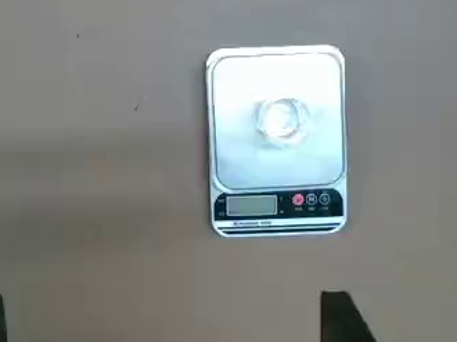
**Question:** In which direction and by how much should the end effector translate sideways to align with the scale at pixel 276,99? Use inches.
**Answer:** Right 4 inches

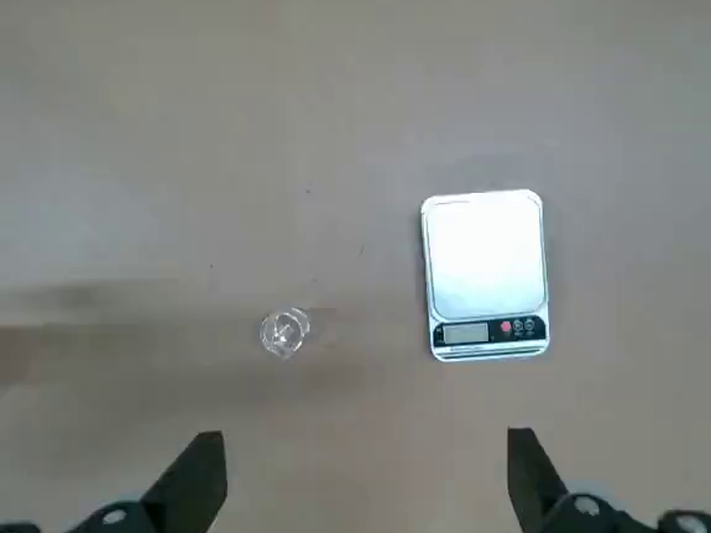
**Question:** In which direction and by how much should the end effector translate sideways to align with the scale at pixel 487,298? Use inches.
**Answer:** Right 5 inches

